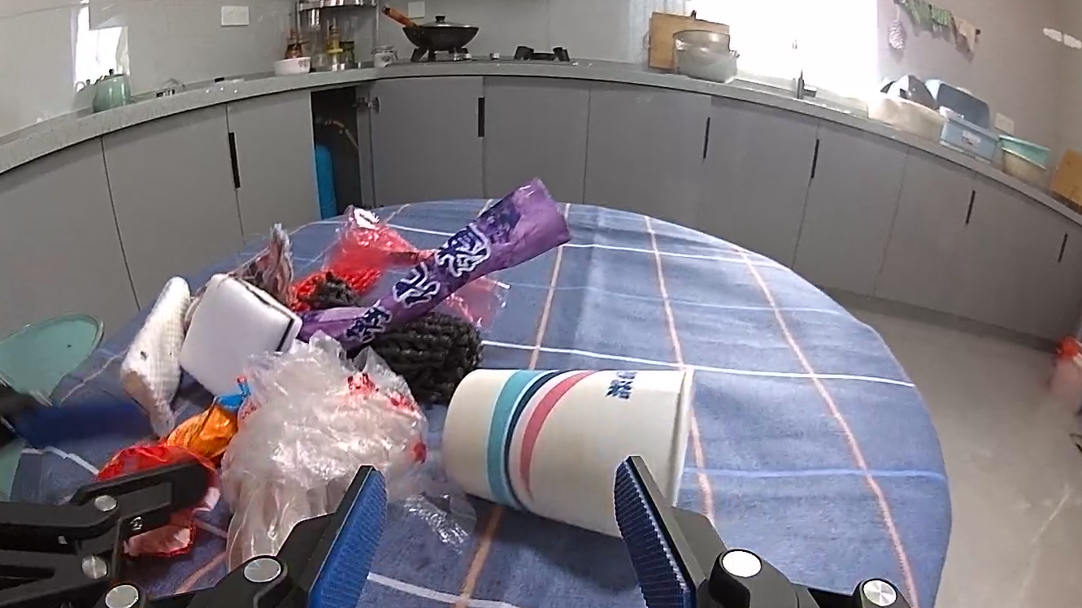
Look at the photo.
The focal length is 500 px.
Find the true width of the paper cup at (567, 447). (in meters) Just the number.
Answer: 0.055
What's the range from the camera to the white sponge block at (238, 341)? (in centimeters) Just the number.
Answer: 23.1
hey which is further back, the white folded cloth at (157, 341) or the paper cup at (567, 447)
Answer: white folded cloth
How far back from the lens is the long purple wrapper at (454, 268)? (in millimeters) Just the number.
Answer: 260
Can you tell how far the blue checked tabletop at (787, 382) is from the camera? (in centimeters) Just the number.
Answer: 26.8
